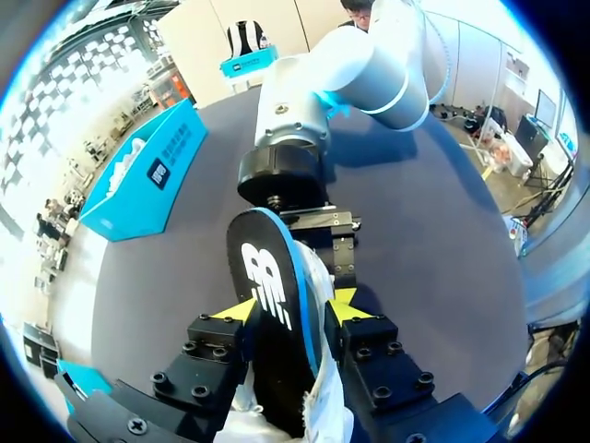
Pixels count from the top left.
Looking from the camera, how much further away is point 435,322 than point 249,265, in mm? -> 34 mm
Can you tell me which is farther away, point 299,120 or the insole seen at 266,277? -> point 299,120
What's the distance to point 141,142 from the camera position, in mm? -> 431 mm
